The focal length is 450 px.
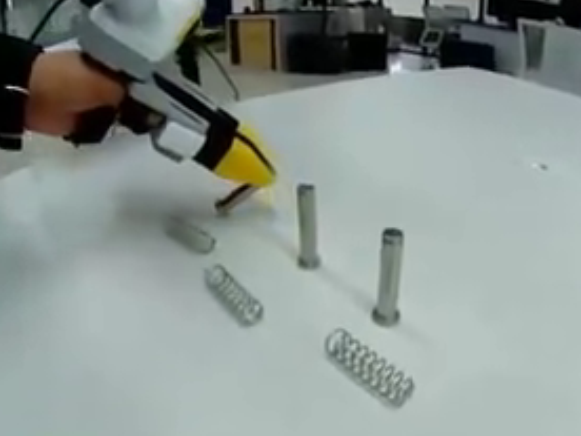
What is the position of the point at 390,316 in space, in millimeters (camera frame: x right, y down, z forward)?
(58, 57, 250)

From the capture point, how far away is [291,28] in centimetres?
474.9

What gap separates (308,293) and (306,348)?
0.161ft

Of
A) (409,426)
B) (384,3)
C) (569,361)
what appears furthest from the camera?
(384,3)

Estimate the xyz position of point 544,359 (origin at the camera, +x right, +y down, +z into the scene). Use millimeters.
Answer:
(144, 77, 214)

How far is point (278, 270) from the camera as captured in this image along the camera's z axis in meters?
0.306

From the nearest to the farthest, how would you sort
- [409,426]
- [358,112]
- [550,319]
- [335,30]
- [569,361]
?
1. [409,426]
2. [569,361]
3. [550,319]
4. [358,112]
5. [335,30]

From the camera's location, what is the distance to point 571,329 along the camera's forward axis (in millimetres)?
231

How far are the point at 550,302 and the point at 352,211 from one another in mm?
180

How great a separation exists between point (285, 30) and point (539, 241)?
4.919 metres

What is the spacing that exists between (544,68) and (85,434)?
1341 mm

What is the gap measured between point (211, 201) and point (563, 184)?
372 mm

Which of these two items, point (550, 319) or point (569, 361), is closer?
point (569, 361)

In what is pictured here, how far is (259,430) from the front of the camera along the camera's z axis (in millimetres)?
191

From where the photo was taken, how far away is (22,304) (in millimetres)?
286

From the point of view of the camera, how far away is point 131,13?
0.832 ft

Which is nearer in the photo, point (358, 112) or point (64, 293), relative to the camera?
point (64, 293)

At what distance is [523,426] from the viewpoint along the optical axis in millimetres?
177

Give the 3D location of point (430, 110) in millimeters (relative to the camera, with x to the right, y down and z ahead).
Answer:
(222, -177, 680)

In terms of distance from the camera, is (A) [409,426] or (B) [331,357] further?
(B) [331,357]

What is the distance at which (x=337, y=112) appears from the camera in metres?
0.669

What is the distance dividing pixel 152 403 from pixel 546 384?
20.9 cm

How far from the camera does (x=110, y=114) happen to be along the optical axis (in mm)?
305
